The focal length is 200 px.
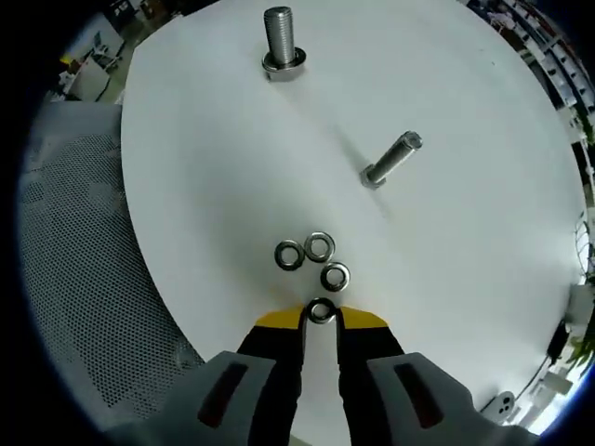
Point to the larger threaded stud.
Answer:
[280, 40]

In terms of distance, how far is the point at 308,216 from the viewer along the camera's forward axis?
128 mm

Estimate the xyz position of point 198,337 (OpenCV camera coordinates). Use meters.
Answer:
(-0.094, 0.094, 0.120)

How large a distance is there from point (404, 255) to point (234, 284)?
121mm

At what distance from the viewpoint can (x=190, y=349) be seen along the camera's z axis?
127mm

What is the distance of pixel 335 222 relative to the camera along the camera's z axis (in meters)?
0.129

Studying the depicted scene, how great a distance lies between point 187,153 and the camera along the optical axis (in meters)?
0.130

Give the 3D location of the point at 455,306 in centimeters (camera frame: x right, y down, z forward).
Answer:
(12.3, 7.2, 12.6)

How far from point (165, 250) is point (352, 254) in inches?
5.68

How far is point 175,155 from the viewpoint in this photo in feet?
0.426

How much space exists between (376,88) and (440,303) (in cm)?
18.9

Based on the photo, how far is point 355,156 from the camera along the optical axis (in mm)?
132

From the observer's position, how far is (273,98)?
134mm

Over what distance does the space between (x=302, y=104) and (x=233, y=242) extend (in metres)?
0.116

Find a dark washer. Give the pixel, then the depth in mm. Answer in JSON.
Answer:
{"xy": [322, 309], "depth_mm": 124}

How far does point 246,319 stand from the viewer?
12.3 cm
